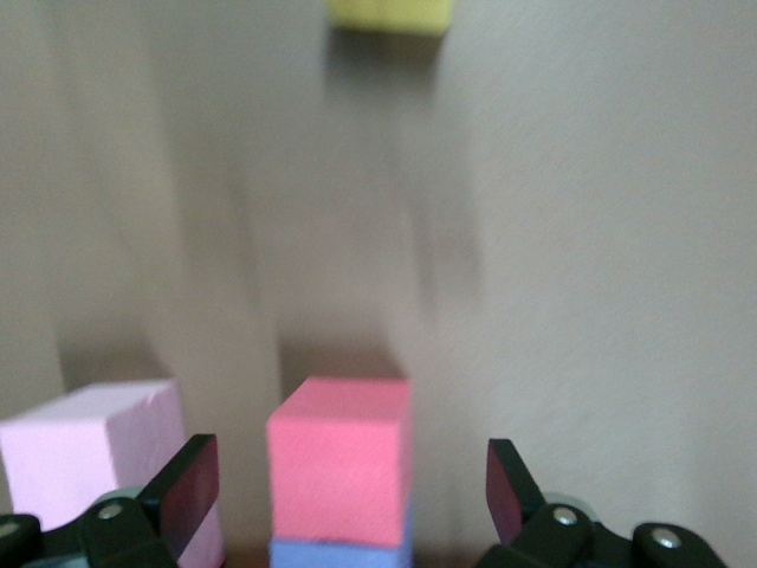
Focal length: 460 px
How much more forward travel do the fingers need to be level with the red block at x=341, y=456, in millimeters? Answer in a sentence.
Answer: The forward distance from the fingertips along the gripper's pointing direction to the red block at x=341, y=456 is 22 millimeters.
